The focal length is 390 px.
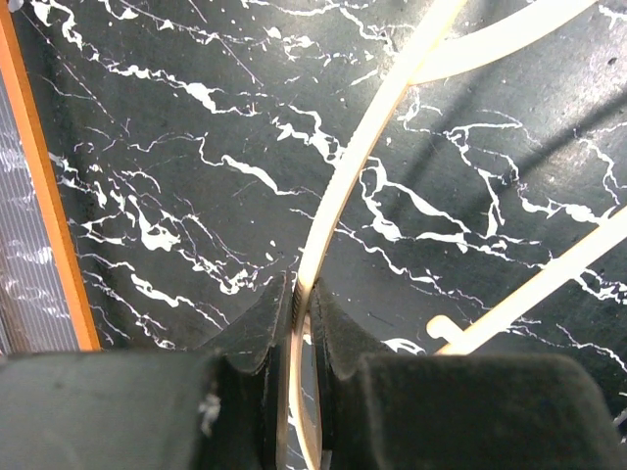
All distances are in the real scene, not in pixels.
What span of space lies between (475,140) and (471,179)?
2.3 centimetres

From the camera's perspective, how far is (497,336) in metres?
0.25

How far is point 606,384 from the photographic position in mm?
240

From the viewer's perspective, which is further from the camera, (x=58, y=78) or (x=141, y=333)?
(x=141, y=333)

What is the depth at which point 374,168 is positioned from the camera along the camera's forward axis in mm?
250

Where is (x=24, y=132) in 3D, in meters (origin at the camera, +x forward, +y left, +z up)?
(0.310, 0.230, 0.086)

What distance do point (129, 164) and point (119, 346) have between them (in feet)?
0.61

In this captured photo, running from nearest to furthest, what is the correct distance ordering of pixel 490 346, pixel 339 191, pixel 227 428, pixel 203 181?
pixel 227 428
pixel 339 191
pixel 490 346
pixel 203 181

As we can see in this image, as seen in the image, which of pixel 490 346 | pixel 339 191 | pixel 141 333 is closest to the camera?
pixel 339 191

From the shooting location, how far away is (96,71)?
300 mm

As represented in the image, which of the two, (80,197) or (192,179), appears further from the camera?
(80,197)

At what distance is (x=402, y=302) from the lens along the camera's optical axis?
270 millimetres

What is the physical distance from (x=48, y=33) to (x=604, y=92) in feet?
1.28

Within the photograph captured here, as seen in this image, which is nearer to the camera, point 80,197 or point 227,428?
point 227,428

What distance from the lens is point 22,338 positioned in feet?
1.40

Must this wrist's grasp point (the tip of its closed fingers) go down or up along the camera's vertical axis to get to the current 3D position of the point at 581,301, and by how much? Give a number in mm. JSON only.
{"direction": "down", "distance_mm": 20}

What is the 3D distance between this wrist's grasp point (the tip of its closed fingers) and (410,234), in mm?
128

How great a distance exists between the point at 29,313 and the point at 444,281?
0.42 m

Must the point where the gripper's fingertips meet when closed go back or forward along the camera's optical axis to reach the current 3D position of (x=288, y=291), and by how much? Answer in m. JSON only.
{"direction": "back", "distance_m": 0.024}

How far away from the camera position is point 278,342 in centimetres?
8.5

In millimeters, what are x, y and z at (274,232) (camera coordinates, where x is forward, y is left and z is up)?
(288, 24, 4)

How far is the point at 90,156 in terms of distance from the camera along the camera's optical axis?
326mm

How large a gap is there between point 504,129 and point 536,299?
0.11 m

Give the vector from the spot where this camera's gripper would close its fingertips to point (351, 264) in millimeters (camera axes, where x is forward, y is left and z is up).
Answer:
(125, -34, -1)

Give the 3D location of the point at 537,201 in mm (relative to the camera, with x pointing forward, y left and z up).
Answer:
(224, -136, 21)

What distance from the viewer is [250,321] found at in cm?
9.8

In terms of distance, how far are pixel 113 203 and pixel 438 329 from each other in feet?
0.93
